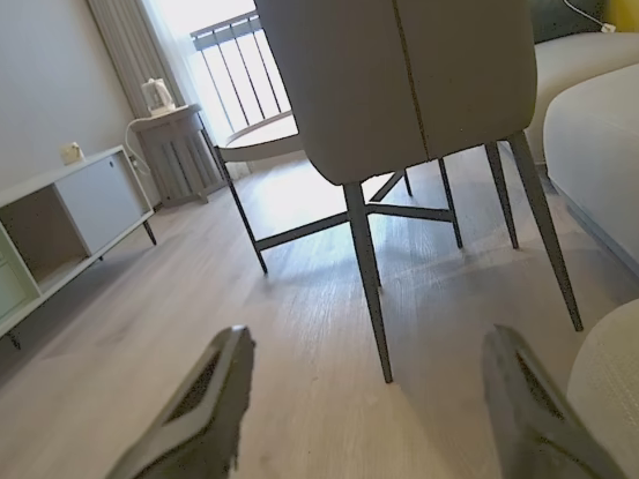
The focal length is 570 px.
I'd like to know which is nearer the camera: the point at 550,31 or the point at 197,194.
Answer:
The point at 550,31.
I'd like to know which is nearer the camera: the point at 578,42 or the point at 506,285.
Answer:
The point at 506,285.
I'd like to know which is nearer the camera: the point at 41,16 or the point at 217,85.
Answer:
The point at 41,16.
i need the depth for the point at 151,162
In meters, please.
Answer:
3.89m.
